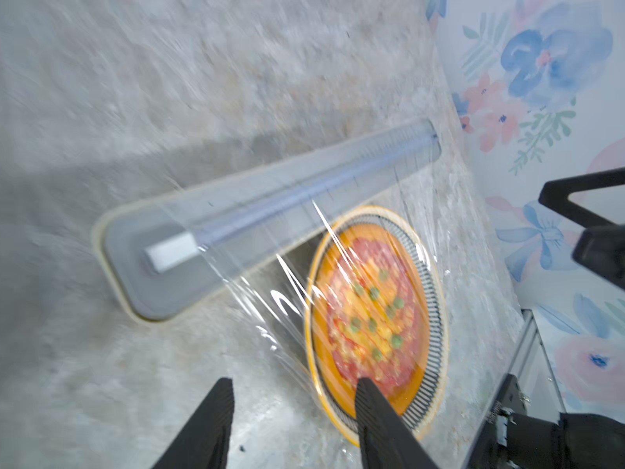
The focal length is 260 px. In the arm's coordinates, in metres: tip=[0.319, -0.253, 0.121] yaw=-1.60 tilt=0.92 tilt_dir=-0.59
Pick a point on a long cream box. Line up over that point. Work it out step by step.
Long cream box: pixel (271, 211)
Going straight down, the gripper lands at: (208, 354)
Gap right in the image ≈ 0.012 m
Gap up in the image ≈ 0.080 m
Image right, in the arm's axes = (cos(yaw), sin(yaw)) = (cos(-1.60), sin(-1.60)) = (-0.029, -1.000)
Image up, in the arm's axes = (-sin(yaw), cos(yaw)) = (1.000, -0.029)
Move = gap right * image right + gap up * image up = 0.012 * (-0.029, -1.000) + 0.080 * (1.000, -0.029) = (0.080, -0.014) m
New position = tip + move = (0.319, -0.253) + (0.080, -0.014) = (0.399, -0.267) m
Length of the move = sqrt(0.080^2 + (-0.014)^2) = 0.081 m
Lined up before the move (within 0.02 m)? 0.081 >= 0.02, so no
